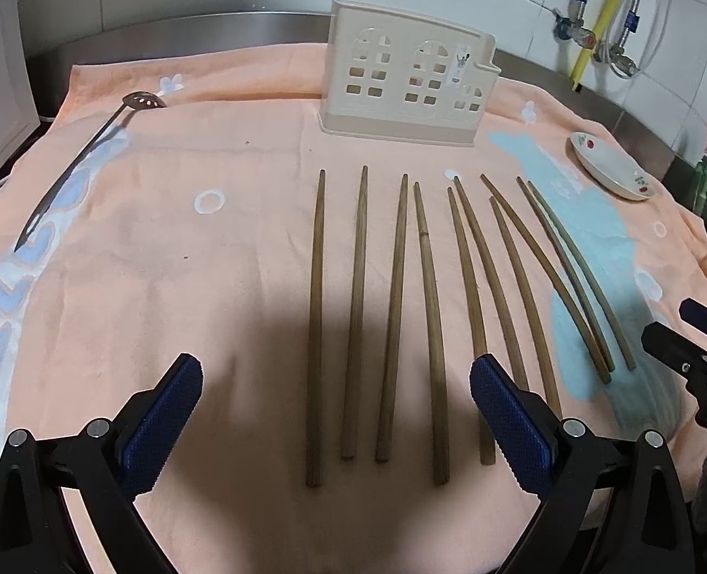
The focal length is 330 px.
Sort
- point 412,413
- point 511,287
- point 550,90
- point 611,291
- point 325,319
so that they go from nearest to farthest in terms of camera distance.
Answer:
1. point 412,413
2. point 325,319
3. point 511,287
4. point 611,291
5. point 550,90

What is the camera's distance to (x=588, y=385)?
0.19m

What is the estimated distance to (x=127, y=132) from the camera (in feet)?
0.87

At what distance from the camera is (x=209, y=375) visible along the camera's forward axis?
0.15 m

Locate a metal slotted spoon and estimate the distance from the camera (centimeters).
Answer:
(64, 176), 20.8 centimeters

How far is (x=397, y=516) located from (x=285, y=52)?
460 millimetres

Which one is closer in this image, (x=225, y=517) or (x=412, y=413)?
(x=225, y=517)

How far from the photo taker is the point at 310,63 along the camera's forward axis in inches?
13.47

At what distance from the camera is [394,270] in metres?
0.22

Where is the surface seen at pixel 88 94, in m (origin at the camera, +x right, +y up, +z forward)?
(-0.363, 0.259, 0.288)

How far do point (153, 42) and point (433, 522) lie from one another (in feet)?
1.77

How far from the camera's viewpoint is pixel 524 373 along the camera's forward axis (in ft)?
0.60

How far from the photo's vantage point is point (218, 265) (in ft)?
0.65

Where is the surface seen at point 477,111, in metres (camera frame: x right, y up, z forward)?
(0.149, 0.202, 0.331)

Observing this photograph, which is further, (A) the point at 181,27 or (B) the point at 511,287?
(A) the point at 181,27

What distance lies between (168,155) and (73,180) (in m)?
0.10

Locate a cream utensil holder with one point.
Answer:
(409, 77)

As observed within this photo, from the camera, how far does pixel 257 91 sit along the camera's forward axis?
1.141 feet

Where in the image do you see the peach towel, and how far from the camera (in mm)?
(171,293), 178 mm

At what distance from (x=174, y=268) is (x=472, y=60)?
13.27 inches
